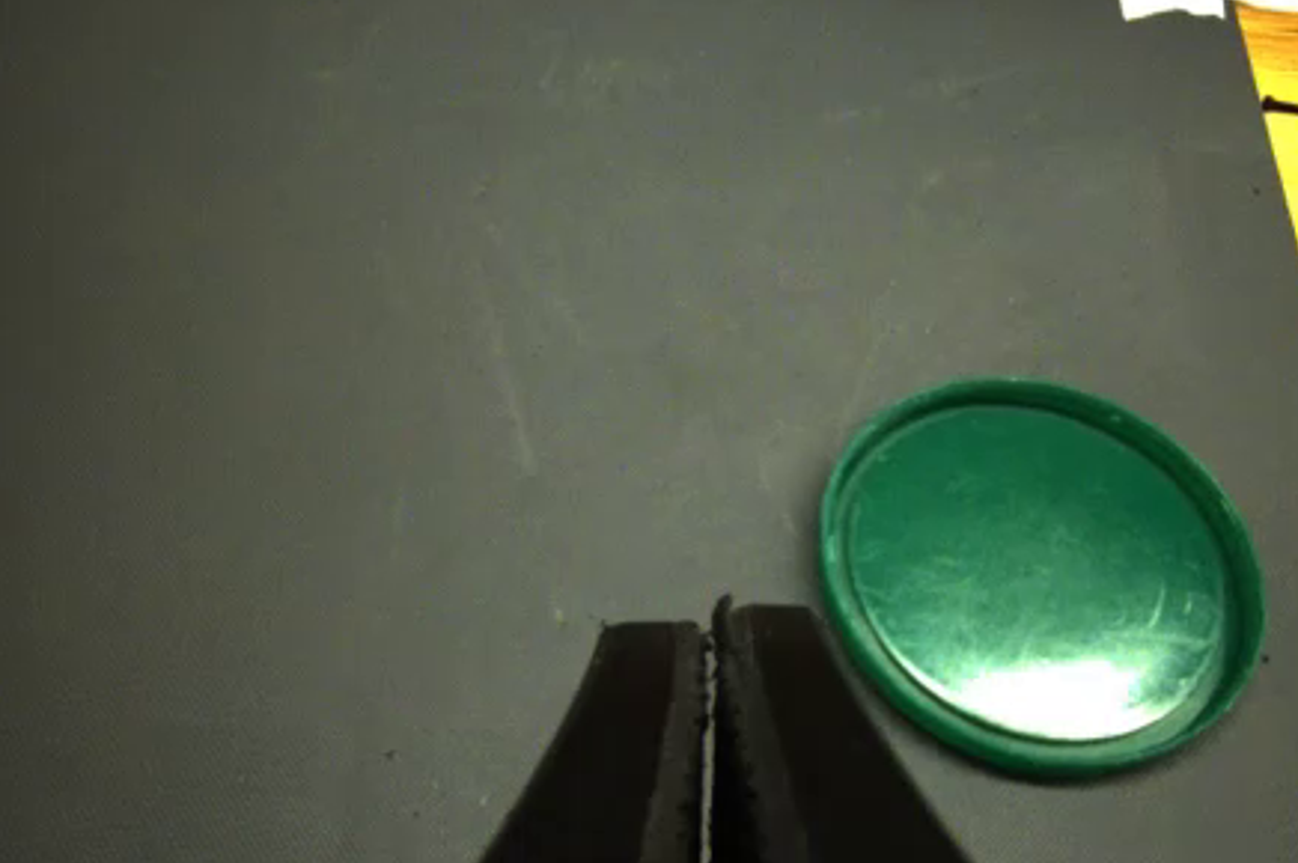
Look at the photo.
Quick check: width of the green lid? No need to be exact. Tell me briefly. 7 cm, roughly.
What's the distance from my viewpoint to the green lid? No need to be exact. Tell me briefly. Approximately 30 cm.
